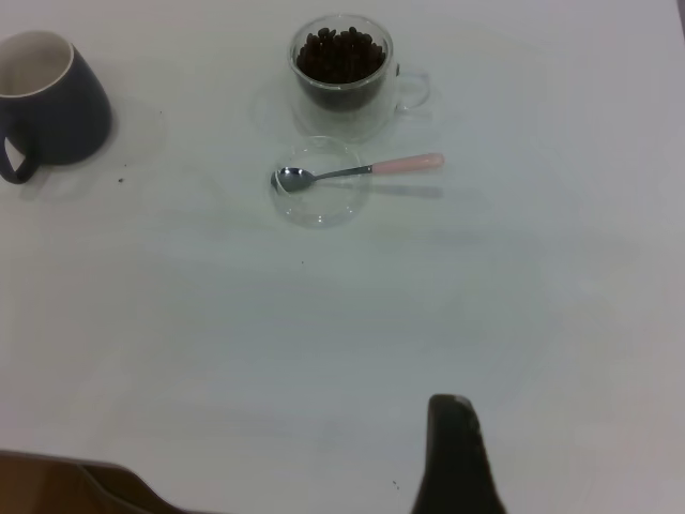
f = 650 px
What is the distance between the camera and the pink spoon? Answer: 56.9 cm.
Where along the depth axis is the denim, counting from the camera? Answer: I can't spot any denim.
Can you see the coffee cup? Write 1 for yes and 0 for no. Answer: 1
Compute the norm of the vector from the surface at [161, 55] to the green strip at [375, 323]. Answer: I can't spot any green strip.
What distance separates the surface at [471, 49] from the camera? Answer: 63.3 cm.
